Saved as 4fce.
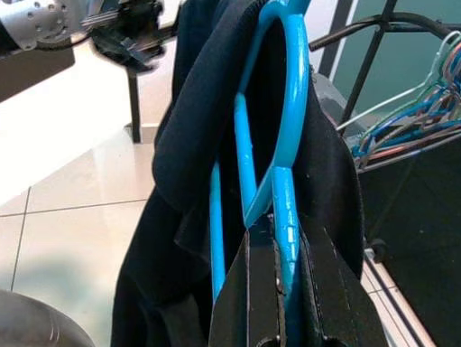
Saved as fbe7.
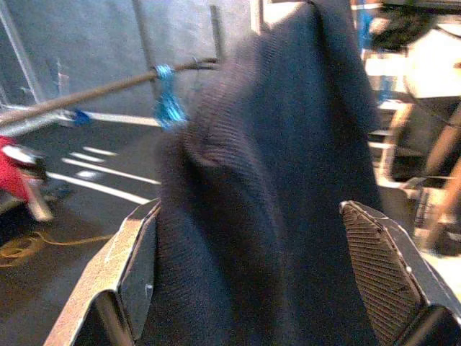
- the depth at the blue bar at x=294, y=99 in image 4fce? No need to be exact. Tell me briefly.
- Depth: 108 mm.
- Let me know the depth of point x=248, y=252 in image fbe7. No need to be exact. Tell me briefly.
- Around 91 mm.
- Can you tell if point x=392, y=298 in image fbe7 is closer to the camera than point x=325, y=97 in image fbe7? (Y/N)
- Y
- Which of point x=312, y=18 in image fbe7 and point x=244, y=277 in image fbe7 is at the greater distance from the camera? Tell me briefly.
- The farther one is point x=312, y=18 in image fbe7.
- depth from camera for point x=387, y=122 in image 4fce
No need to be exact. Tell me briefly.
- It's 487 mm away.
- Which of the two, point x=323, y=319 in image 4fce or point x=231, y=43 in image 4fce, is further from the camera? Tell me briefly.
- Probably point x=231, y=43 in image 4fce.
